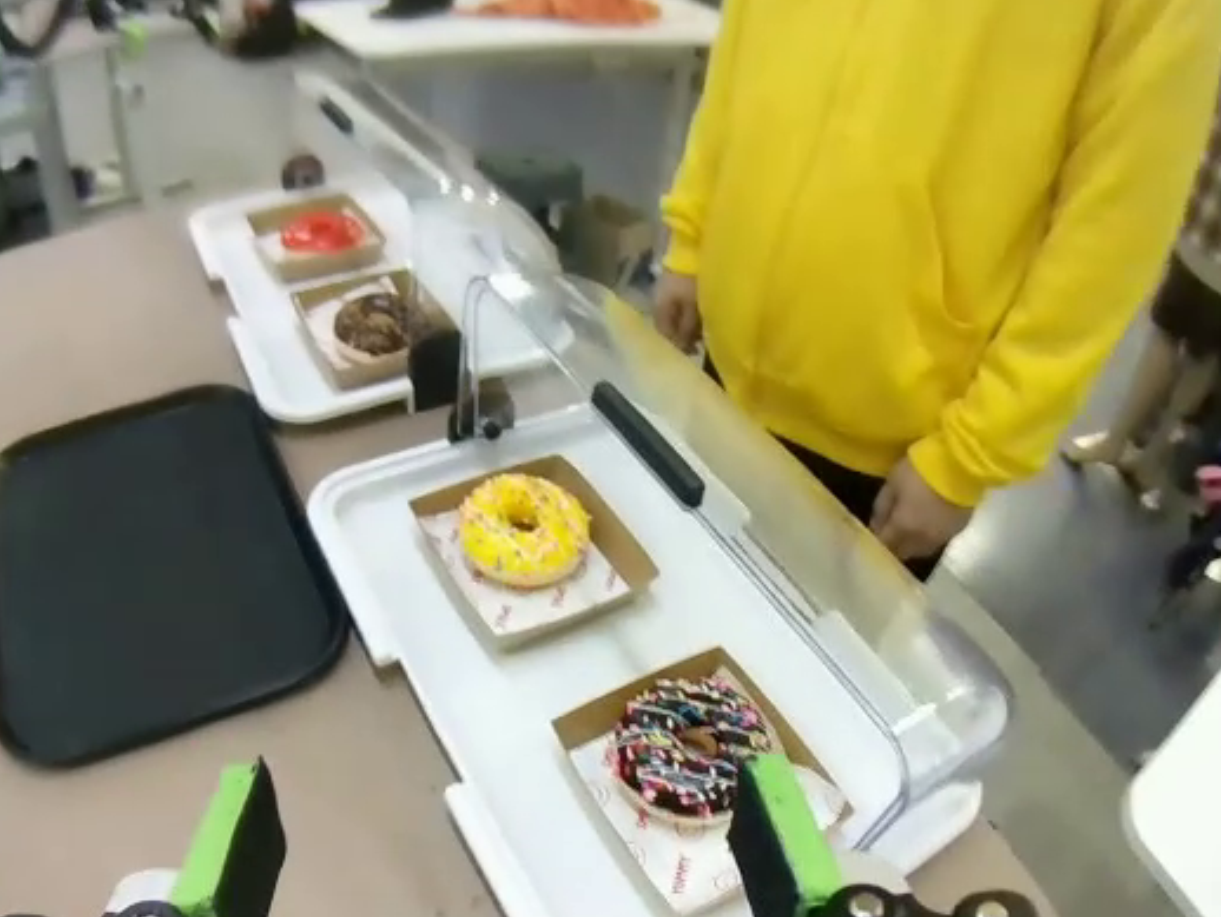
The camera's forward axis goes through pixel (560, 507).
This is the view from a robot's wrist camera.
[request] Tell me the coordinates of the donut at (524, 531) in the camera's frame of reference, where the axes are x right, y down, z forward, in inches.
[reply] (-1.0, 0.7, 24.2)
